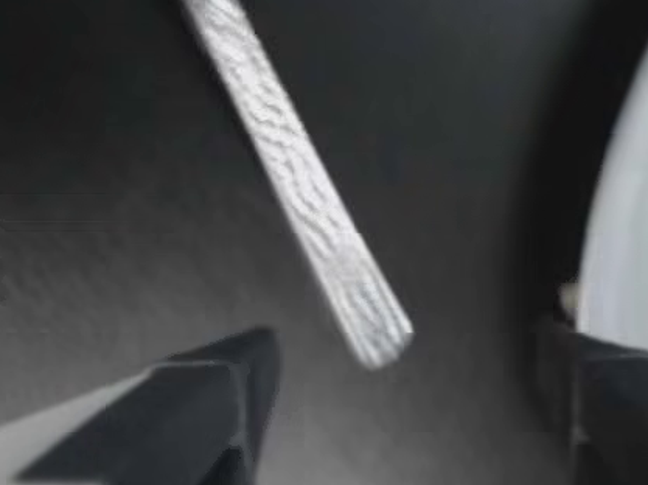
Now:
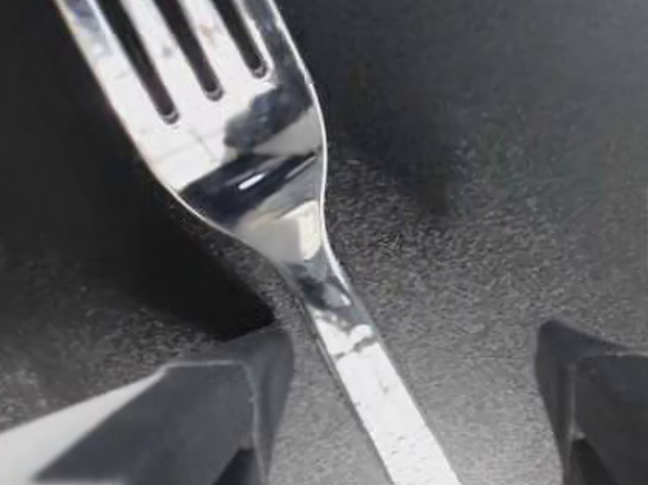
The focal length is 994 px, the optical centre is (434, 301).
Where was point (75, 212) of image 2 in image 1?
out of view
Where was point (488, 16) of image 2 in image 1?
out of view
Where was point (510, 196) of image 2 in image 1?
out of view
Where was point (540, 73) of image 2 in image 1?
out of view
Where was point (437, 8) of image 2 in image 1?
out of view
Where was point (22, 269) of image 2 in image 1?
out of view
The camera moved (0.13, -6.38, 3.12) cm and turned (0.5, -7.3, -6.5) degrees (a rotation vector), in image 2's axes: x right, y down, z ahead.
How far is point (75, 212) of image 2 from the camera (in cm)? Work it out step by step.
Match in image 1: out of view, so can't triangulate
Estimated depth ≈ 14.3 cm
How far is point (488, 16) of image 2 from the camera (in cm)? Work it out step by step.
Match in image 1: out of view, so can't triangulate
Estimated depth ≈ 15.2 cm
